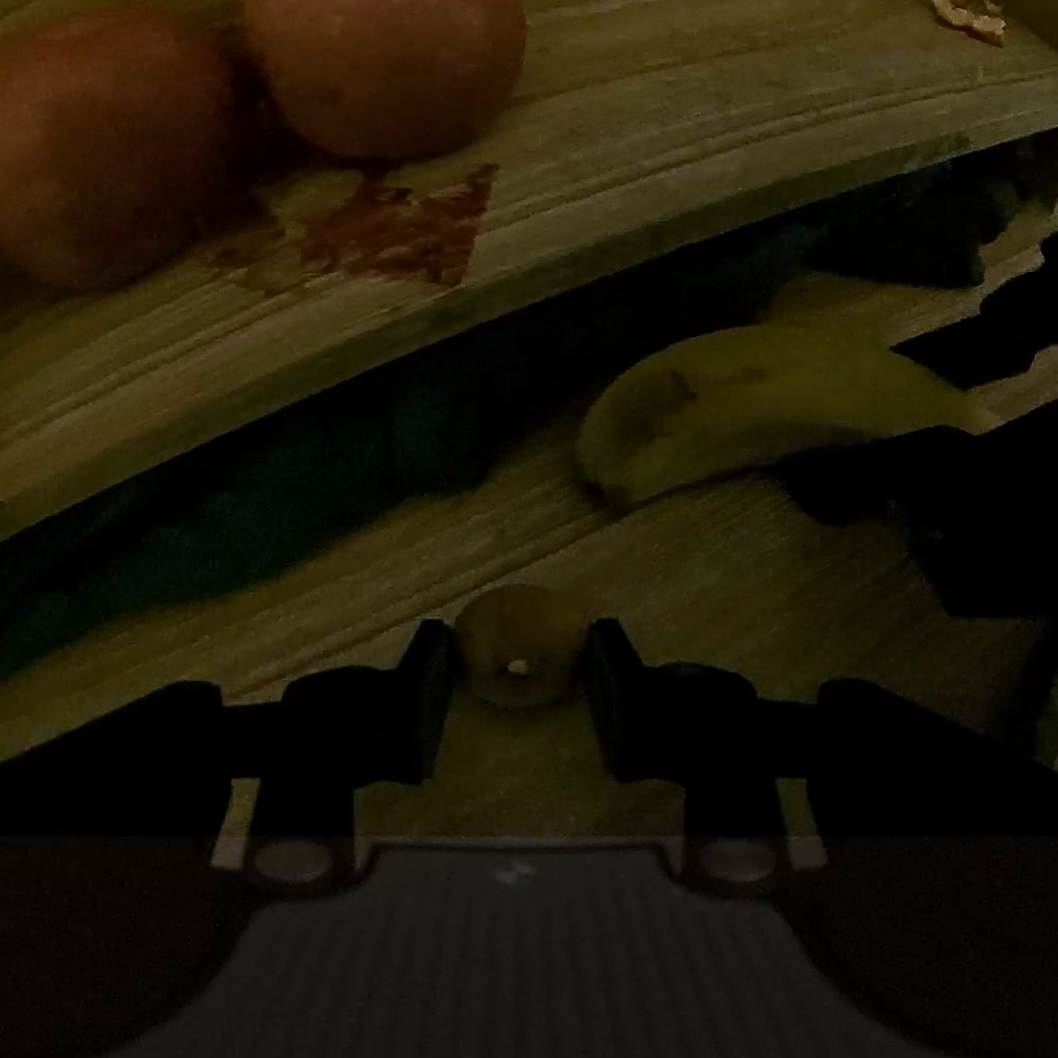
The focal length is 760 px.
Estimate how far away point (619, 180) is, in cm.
16.8
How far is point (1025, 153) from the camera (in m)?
0.228
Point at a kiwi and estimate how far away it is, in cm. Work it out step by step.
Location: (517, 649)
Edges: (505, 709), (531, 585)
Size in the image = sqrt((531 - 505)^2 + (709 - 585)^2) = 127 px
Actual size: about 2.6 cm
Distance = focal length * actual size / size in the image = 760 * 2.6 / 127 = 15.6 cm
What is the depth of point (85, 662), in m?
0.178
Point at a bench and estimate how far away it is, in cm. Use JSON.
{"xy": [717, 598], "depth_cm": 18.2}
